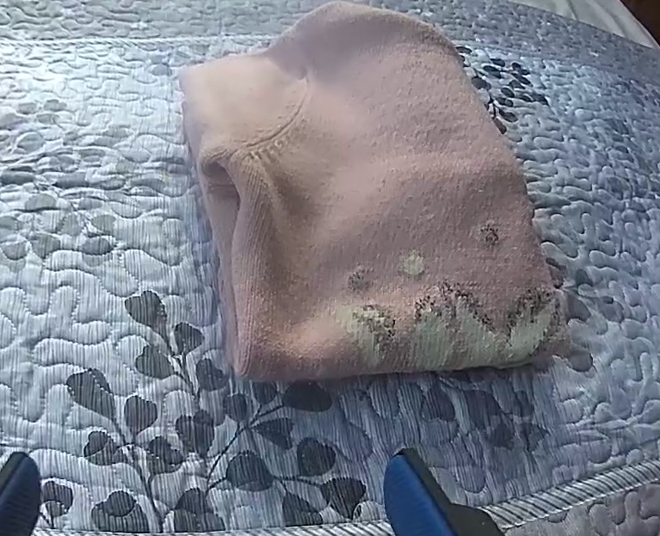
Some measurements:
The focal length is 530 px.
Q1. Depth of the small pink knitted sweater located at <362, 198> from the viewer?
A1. 12 inches

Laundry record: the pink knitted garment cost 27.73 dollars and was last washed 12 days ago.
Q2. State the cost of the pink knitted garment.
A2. 27.73 dollars

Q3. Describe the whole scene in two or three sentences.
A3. A pink knitted garment is neatly folded on top of a pale grey-blue quilted cover printed with dark leafy branches. The knit has whitish and dark speckled motifs near its lower edge. Two blue and black gripper tips poke in at the bottom of the view.

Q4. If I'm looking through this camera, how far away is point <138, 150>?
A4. 15 inches

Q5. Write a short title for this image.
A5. Folded Pink Knit on a Quilt

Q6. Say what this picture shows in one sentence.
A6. A folded pink knitted garment with a pale and dark pattern along one edge lies on a quilted, leaf-patterned bedspread.

